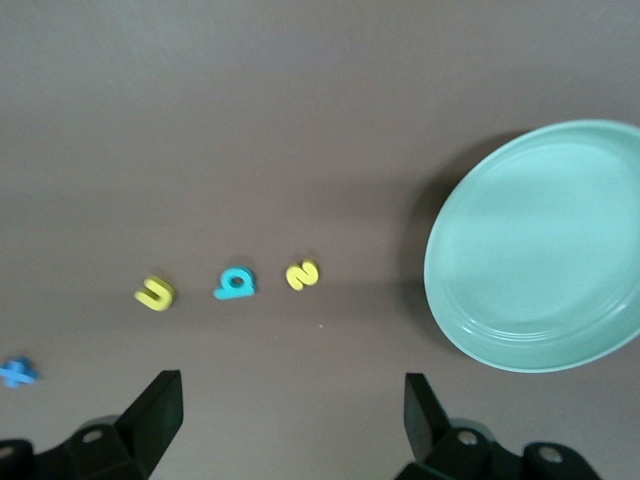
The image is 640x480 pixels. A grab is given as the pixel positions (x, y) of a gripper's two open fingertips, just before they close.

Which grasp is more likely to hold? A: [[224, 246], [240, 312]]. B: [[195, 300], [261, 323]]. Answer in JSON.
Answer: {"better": "A", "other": "misses"}

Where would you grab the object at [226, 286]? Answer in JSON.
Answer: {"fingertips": [[228, 254], [239, 304]]}

